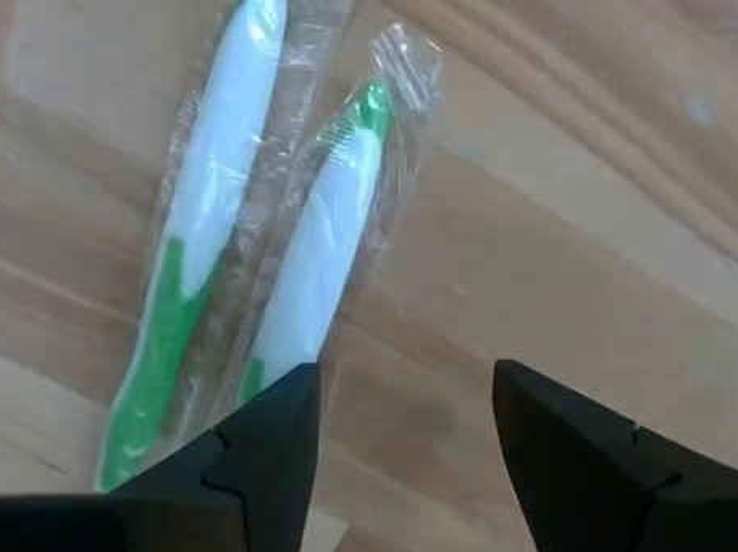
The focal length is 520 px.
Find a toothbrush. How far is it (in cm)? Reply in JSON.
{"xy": [243, 79], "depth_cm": 9.9}
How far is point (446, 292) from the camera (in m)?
0.116
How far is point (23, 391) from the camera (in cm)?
11.7
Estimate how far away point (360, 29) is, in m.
0.104
